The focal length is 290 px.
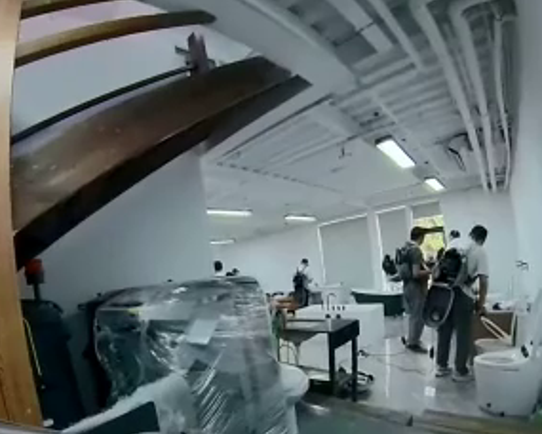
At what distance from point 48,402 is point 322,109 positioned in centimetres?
291.3

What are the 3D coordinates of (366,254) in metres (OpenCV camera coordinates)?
(1.609, 0.576, 4.968)

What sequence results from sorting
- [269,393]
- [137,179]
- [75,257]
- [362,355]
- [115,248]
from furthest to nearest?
[362,355] > [137,179] > [115,248] > [75,257] > [269,393]

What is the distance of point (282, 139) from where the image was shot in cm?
335.5

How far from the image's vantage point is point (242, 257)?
4.81 m

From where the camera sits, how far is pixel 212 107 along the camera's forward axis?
4.180 feet

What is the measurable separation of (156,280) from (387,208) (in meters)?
4.28

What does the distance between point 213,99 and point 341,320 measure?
2125mm

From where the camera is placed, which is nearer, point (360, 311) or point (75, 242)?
point (75, 242)

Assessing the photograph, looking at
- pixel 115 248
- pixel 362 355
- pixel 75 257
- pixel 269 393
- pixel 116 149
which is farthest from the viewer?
pixel 362 355

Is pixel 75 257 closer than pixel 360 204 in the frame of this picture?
Yes

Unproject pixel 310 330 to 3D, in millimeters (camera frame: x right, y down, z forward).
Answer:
(372, 937, 2374)

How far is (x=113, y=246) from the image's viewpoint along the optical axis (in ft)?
6.29

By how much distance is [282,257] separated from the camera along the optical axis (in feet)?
16.30

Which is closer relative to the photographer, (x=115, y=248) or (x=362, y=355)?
(x=115, y=248)

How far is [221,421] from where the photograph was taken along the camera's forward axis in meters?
0.85

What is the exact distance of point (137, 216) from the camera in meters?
2.15

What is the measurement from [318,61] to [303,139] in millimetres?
1526

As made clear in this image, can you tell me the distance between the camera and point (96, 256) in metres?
1.79

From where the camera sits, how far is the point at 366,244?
499.5 cm

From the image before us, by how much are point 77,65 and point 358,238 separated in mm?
4608

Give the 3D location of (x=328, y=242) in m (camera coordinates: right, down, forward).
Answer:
(1.012, 0.433, 5.259)

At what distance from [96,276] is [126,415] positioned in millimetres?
1967
